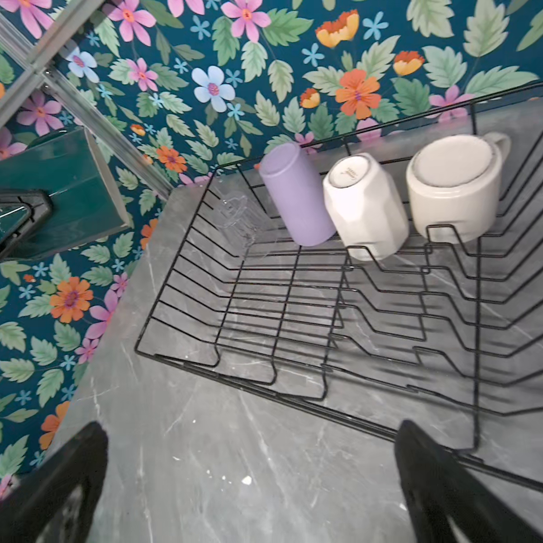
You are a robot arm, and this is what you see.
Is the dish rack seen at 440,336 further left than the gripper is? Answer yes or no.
no

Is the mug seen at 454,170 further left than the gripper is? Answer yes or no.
no

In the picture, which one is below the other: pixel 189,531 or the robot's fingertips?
pixel 189,531

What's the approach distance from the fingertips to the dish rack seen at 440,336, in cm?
20.5 cm

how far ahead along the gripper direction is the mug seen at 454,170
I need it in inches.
9.7 in

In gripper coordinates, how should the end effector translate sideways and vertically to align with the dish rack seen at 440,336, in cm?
21.5 cm to the right, 12.7 cm down

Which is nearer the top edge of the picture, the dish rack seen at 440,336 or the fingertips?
the dish rack seen at 440,336

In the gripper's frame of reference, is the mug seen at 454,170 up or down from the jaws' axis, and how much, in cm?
3.1 cm up

